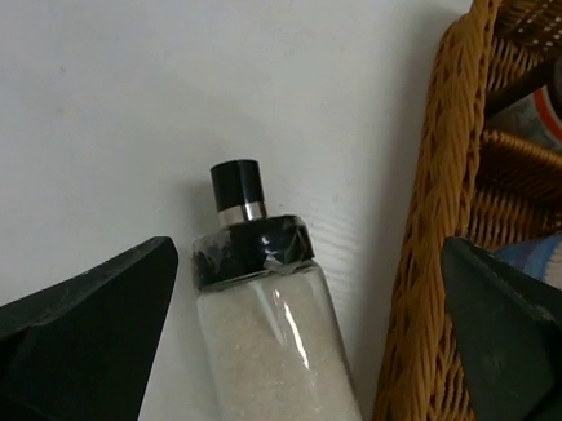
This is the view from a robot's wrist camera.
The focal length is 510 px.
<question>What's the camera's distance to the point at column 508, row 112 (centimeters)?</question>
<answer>29.3 cm</answer>
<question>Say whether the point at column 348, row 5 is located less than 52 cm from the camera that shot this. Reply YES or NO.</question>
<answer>YES</answer>
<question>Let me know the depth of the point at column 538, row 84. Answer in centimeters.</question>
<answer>27.1 cm</answer>
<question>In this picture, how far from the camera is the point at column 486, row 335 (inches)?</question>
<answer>4.2 in</answer>
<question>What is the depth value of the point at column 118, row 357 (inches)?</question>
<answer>4.5 in</answer>
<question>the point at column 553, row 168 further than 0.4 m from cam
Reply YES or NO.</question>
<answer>NO</answer>
